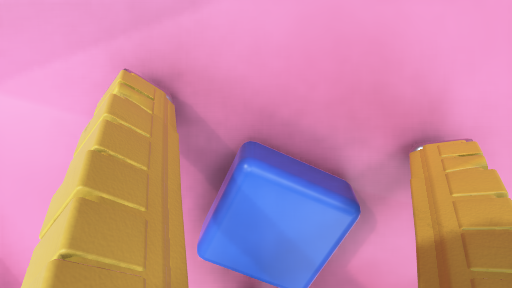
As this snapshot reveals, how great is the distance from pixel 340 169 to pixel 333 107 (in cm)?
2.7

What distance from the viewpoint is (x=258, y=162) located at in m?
0.11

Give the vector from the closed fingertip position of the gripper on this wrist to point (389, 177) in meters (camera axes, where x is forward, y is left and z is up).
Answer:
(0.002, -0.048, 0.008)

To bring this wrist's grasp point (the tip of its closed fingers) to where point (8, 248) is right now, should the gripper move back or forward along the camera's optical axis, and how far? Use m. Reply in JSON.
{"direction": "forward", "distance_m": 0.024}

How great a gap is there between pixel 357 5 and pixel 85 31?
95mm

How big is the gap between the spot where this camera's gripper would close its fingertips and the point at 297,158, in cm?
1.9

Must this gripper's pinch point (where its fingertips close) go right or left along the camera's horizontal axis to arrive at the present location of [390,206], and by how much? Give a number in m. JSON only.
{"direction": "right", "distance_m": 0.051}

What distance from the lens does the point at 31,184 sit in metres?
0.14

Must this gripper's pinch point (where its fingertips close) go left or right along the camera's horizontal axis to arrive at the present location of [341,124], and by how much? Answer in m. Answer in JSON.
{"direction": "right", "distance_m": 0.026}

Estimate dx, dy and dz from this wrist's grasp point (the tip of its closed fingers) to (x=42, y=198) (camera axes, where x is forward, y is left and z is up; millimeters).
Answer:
(12, 103, -2)

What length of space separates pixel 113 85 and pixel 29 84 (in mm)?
50

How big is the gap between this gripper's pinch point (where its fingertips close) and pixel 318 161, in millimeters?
24

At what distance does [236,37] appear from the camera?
0.12 metres

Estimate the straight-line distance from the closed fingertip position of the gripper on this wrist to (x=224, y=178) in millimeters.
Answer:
23

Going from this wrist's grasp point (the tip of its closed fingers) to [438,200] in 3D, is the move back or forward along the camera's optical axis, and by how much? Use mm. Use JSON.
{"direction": "back", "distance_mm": 43}

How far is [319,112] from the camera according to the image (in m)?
0.12

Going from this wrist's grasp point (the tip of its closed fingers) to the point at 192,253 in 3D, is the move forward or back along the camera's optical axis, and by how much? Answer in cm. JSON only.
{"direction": "forward", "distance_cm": 2.2}

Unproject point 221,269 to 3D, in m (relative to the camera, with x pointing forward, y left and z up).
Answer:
(0.159, 0.017, -0.061)

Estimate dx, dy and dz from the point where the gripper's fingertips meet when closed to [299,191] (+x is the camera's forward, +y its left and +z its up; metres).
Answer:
(-0.020, -0.007, 0.006)

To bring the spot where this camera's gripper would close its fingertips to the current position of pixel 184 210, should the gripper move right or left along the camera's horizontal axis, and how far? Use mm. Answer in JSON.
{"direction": "left", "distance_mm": 40}
